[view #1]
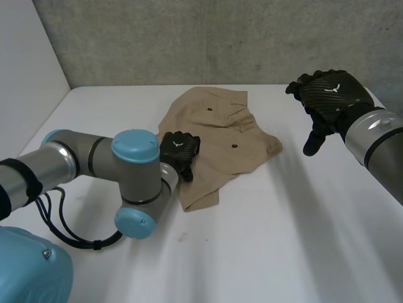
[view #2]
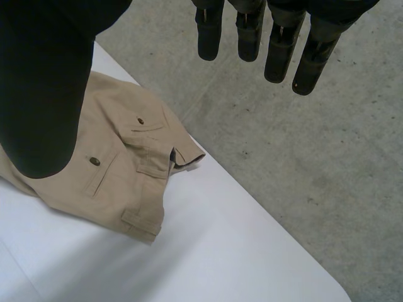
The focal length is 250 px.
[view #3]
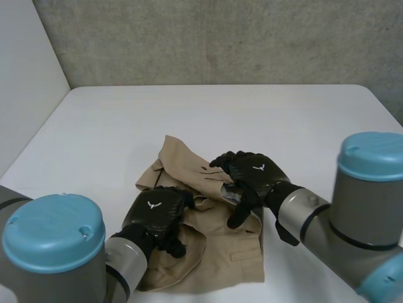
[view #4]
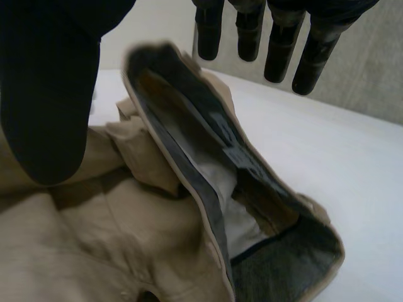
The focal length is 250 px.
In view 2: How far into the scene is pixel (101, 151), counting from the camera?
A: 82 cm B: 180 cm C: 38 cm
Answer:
C
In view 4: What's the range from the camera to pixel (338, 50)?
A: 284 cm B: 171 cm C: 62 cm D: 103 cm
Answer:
C
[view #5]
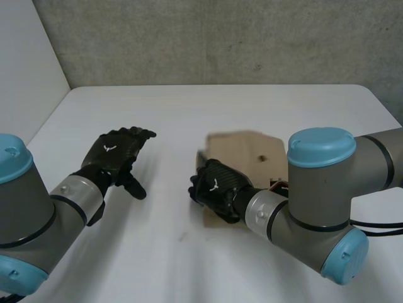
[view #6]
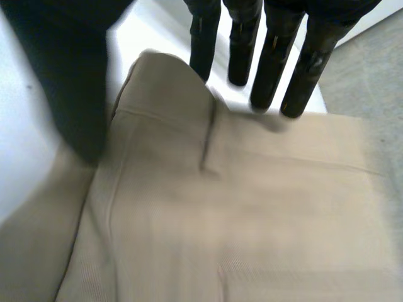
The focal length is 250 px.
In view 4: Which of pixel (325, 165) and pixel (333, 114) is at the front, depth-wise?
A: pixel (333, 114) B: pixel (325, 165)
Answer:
B
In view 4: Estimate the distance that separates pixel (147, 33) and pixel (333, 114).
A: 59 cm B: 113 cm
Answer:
A
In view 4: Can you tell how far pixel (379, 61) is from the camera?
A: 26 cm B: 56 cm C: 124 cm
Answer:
B
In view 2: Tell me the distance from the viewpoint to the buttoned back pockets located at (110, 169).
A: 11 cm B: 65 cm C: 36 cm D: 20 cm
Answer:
C
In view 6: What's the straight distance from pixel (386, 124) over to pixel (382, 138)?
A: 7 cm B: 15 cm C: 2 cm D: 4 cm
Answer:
D
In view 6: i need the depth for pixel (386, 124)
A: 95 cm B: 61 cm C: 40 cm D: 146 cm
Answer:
B
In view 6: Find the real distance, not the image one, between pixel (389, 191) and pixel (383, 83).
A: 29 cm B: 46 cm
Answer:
A
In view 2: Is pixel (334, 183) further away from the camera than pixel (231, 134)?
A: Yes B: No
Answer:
B
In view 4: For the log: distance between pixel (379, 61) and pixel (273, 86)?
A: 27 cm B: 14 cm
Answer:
A
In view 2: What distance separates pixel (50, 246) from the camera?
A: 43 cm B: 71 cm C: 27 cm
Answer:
C
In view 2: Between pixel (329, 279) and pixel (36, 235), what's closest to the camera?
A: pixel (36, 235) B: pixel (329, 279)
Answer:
A
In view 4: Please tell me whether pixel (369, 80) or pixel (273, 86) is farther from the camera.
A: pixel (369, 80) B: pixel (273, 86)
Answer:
B
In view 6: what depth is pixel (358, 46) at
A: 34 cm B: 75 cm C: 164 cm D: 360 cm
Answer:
B
